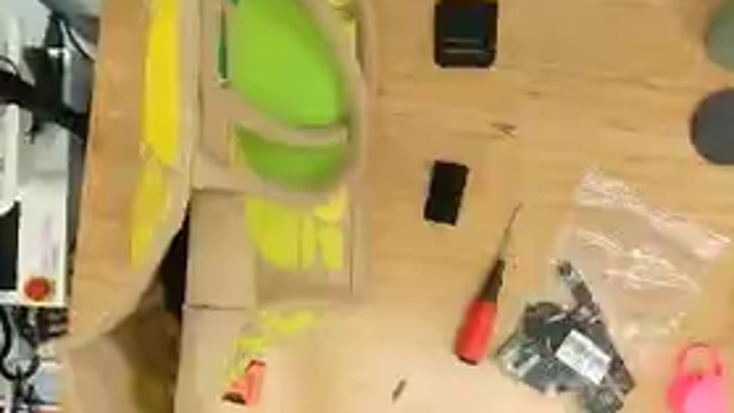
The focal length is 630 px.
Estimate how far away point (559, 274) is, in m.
0.64
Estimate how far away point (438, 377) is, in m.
0.65
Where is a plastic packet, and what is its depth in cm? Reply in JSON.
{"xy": [630, 264], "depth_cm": 63.7}
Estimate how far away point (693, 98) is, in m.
0.63
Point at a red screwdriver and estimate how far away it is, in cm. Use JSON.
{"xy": [482, 311], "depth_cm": 62.5}
